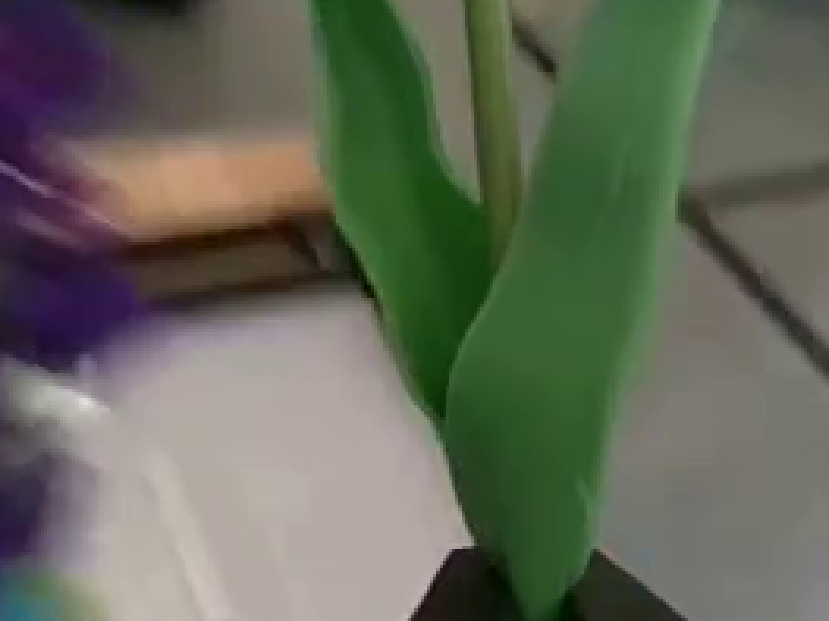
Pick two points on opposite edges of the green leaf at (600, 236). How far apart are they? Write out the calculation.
Physical size ≈ 1.3 cm
Opposite edges: (524, 217), (660, 252)
Apparent size = √((660 - 524)² + (252 - 217)²) = 140 px
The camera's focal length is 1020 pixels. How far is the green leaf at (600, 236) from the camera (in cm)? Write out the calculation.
Distance from the camera = focal length × physical size / apparent size = 1020 × 1.3 / 140 = 9.5 cm
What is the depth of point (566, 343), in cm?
9.3
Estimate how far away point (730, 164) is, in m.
2.404
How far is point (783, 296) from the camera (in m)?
2.092
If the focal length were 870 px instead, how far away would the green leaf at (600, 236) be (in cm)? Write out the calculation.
Distance from the camera = focal length × physical size / apparent size = 870 × 1.3 / 140 = 8.1 cm
